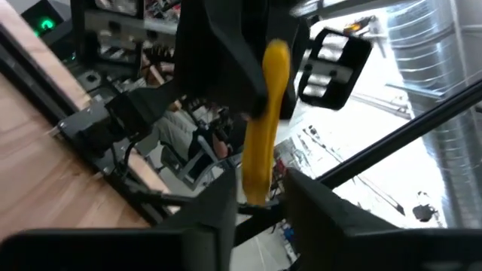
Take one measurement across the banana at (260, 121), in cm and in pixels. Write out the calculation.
Real size ≈ 1.4 cm
Opposite edges: (249, 119), (277, 124)
Size in pixels = √((277 - 249)² + (124 - 119)²) = 28 px
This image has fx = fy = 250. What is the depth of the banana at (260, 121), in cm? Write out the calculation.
Distance from the camera = focal length · real size / size in pixels = 250 · 1.4 / 28 = 12.5 cm
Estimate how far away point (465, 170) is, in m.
2.40
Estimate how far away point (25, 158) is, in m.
0.35
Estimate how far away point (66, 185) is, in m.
0.39
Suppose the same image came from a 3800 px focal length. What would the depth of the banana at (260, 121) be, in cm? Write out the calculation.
Distance from the camera = focal length · real size / size in pixels = 3800 · 1.4 / 28 = 190.0 cm
